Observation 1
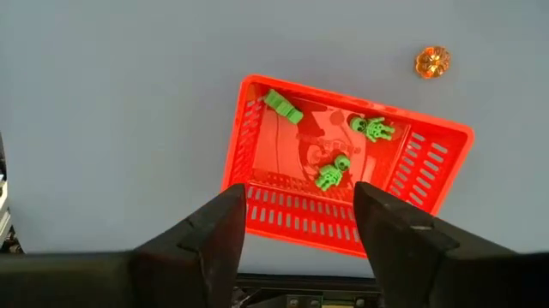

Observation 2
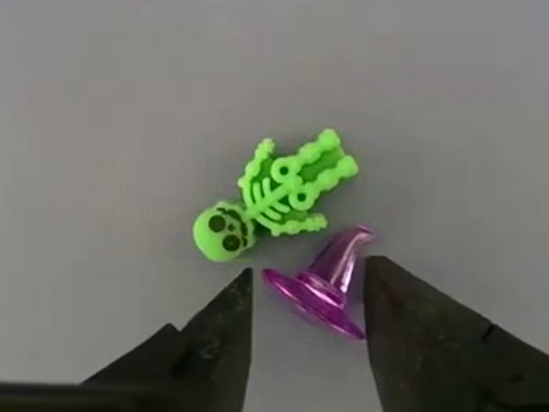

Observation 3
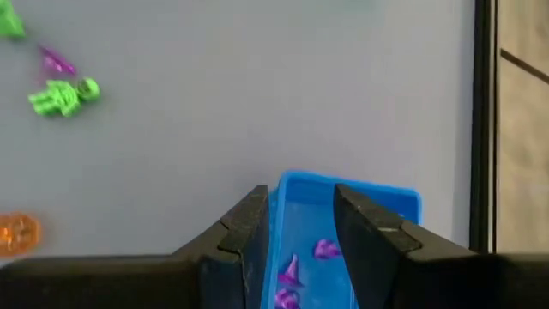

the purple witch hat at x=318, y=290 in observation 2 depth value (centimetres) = 10.5
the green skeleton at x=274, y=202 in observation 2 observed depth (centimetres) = 9.9
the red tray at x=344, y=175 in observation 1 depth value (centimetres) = 24.1
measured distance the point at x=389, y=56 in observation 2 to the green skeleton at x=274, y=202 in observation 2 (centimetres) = 4.0
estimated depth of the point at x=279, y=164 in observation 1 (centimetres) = 24.1
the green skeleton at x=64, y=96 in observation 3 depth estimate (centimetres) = 16.1
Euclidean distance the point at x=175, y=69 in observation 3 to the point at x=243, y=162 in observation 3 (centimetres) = 8.3
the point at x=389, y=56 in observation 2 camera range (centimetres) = 10.8
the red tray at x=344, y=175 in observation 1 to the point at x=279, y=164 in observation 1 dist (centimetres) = 5.7
